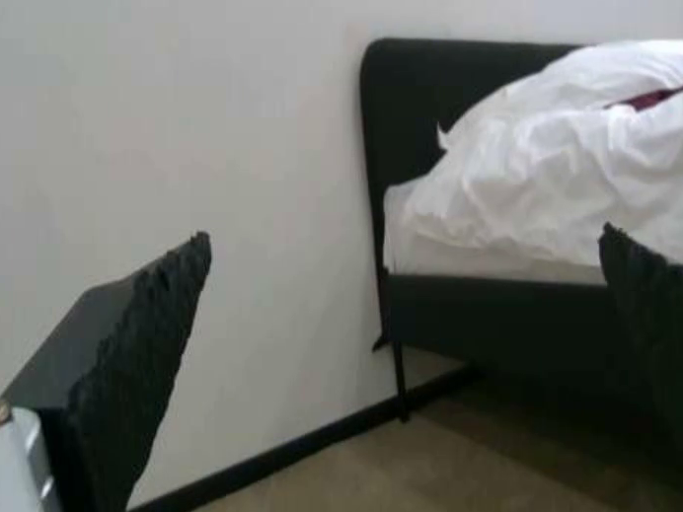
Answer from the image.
1. How far away from the viewer does point (306, 400) sit?
roughly 4.2 ft
2. Depth-wise, point (443, 89) or point (192, 437): which comes first?
point (192, 437)
3. which of point (12, 290) and point (286, 484) does the camera see from farther away
point (286, 484)
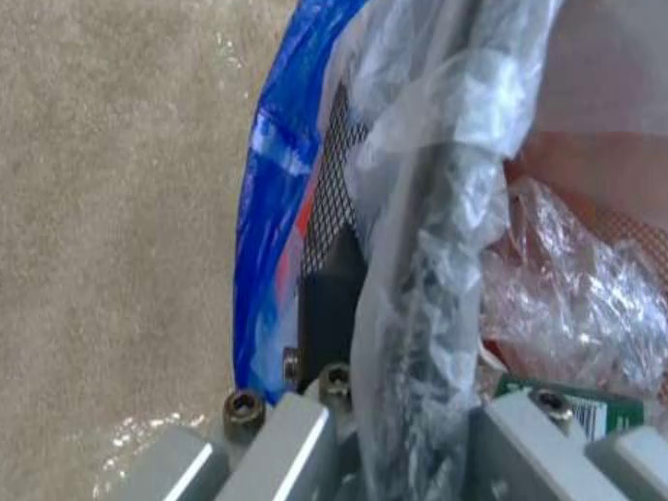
4. How far away from the viewer does point (144, 423) sit?
roughly 1.4 ft
5. Depth-wise, point (98, 276) or point (212, 41): which comes first?
point (98, 276)
6. which of point (165, 330) and point (148, 485) does the camera see from farther away
point (165, 330)
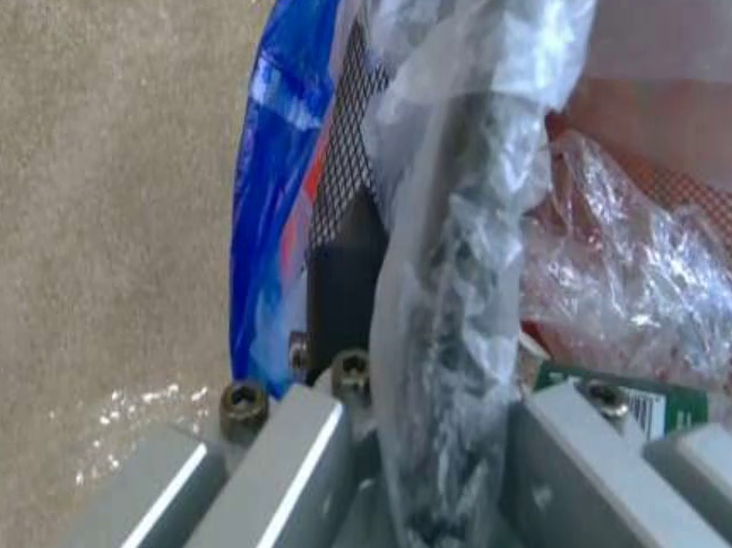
7. How far away from the viewer does point (141, 179) sit?
roughly 1.4 ft
8. Depth-wise, point (278, 157) or point (65, 433): which comes first?
point (278, 157)
